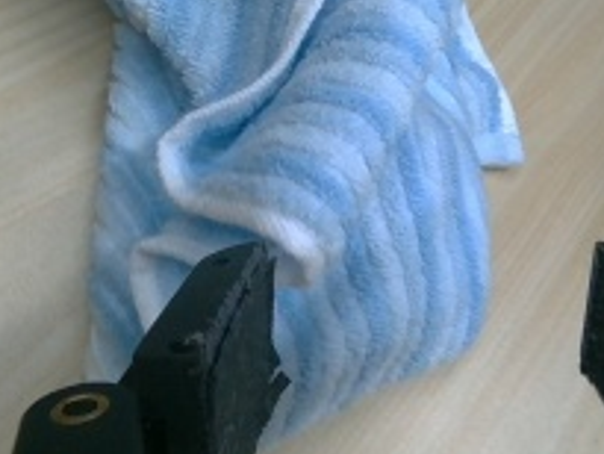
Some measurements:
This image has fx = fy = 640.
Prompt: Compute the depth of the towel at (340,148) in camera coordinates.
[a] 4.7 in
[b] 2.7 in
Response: a

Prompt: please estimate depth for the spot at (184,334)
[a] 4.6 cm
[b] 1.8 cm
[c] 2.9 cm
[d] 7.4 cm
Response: d

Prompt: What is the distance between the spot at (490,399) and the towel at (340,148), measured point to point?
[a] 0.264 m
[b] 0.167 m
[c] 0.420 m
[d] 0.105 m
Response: d

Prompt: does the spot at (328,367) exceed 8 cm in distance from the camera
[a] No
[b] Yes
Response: b

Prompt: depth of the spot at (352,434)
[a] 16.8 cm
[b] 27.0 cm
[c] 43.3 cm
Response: a

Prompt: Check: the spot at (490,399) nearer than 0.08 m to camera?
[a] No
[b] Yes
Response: a

